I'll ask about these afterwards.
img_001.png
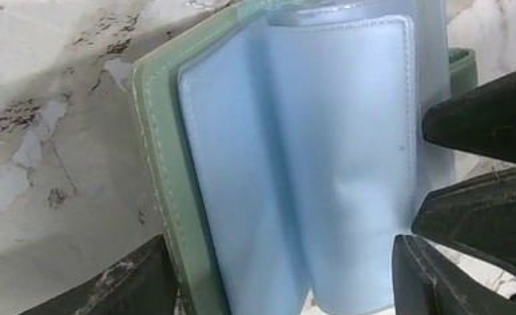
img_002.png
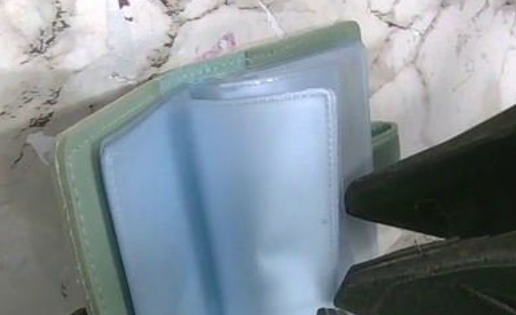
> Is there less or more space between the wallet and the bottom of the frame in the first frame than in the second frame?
more
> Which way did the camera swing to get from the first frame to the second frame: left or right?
right
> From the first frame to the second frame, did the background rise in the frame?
no
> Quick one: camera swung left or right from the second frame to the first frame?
left
